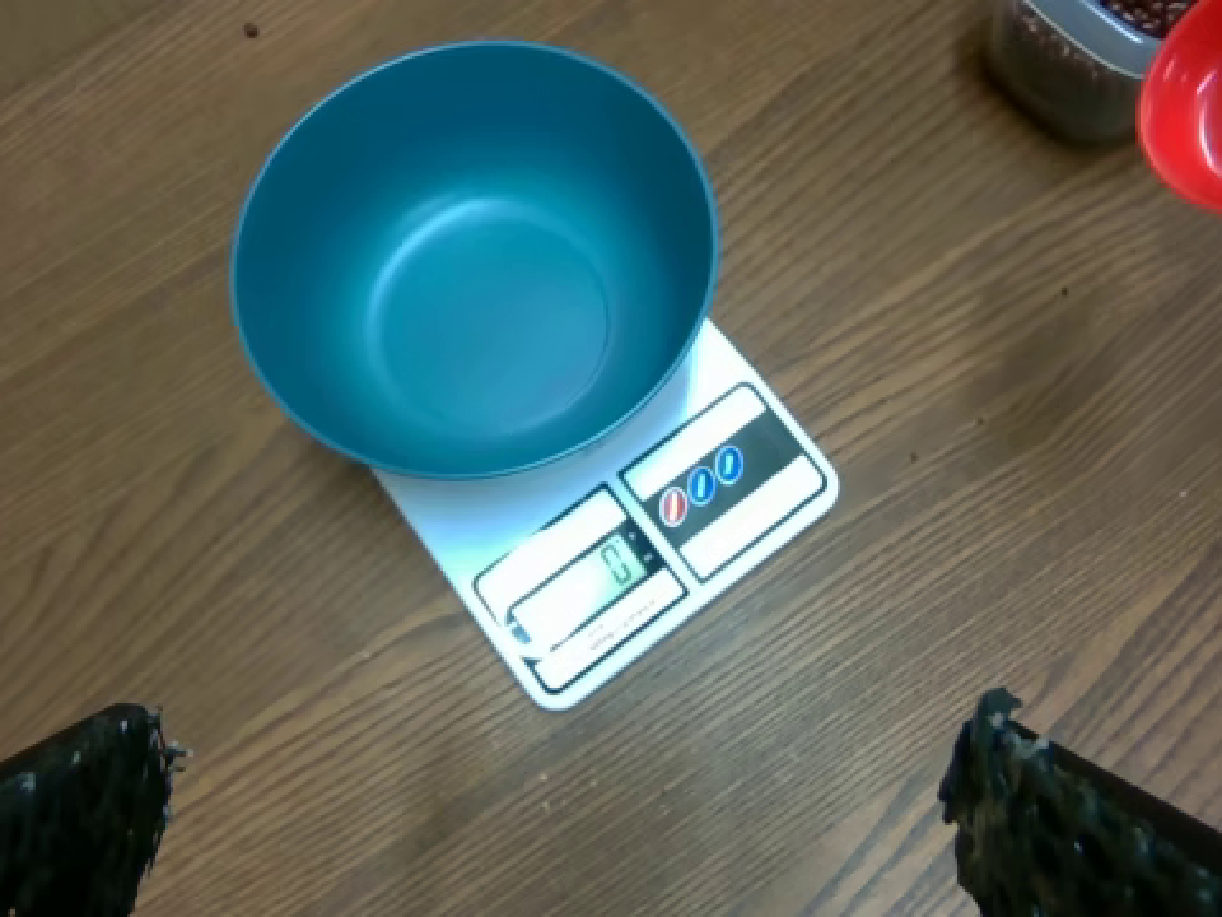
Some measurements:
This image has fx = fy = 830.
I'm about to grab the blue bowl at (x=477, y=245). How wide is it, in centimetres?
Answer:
16.6 cm
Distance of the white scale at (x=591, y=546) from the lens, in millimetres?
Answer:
331 mm
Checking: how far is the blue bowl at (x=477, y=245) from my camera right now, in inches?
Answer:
13.8 in
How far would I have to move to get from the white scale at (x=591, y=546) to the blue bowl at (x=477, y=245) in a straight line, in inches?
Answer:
5.3 in
